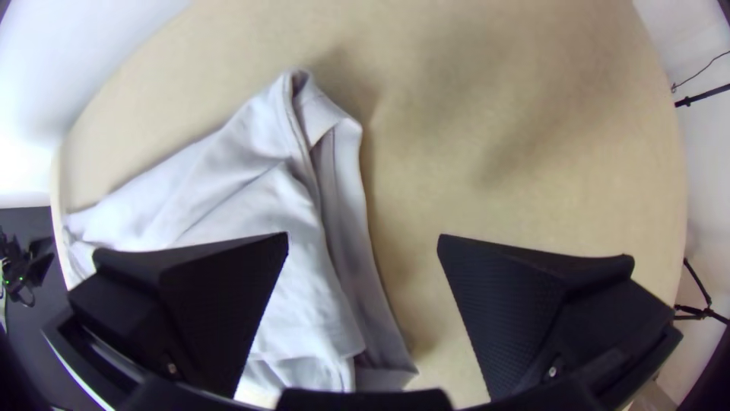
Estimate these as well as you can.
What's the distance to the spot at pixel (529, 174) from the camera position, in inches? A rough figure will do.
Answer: 5 inches
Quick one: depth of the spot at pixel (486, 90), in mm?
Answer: 137 millimetres
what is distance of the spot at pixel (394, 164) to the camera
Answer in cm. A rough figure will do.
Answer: 15 centimetres
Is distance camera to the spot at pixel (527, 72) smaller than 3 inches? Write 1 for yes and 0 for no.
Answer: 0
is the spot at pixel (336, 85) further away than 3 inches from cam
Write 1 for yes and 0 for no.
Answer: 1
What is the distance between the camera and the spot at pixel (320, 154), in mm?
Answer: 145 millimetres
